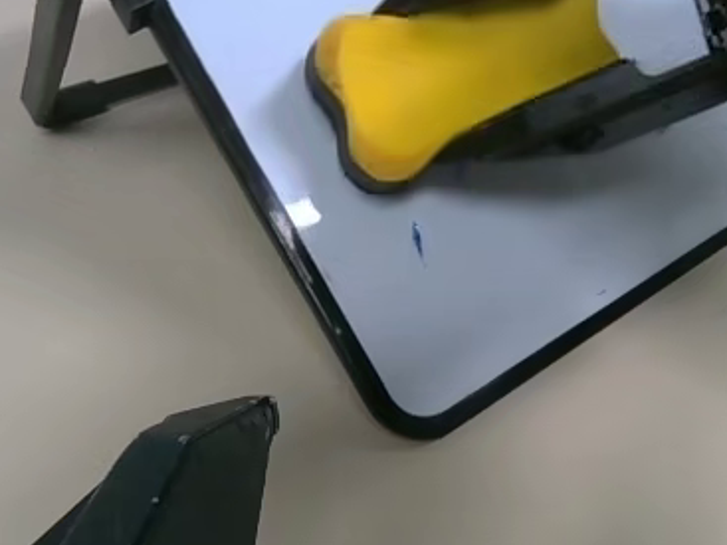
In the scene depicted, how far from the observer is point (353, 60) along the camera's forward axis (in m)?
0.164

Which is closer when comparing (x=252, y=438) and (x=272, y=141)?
(x=252, y=438)

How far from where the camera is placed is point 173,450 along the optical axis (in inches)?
3.03

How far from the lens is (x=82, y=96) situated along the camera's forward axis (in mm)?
256

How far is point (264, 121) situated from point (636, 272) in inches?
3.80

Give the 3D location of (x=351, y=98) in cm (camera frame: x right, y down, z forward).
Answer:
(-0.2, -3.5, 16.4)

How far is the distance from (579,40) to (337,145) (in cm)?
5.7

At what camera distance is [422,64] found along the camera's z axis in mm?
166

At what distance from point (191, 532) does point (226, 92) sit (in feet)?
0.375

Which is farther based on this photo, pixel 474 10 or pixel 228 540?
pixel 474 10

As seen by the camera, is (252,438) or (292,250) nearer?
(252,438)

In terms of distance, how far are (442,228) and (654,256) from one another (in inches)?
2.35

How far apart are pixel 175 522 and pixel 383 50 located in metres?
0.117

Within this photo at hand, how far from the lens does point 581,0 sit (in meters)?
0.170

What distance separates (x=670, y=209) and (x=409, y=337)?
84mm

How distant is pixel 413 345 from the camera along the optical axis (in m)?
0.168

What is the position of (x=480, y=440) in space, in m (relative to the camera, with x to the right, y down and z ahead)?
(0.027, 0.040, 0.180)

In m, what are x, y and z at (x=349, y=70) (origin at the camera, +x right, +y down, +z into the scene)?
(-0.002, -0.040, 0.164)

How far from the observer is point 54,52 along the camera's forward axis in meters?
0.213

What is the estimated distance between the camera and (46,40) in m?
0.209

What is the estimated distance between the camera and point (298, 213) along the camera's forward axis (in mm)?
168
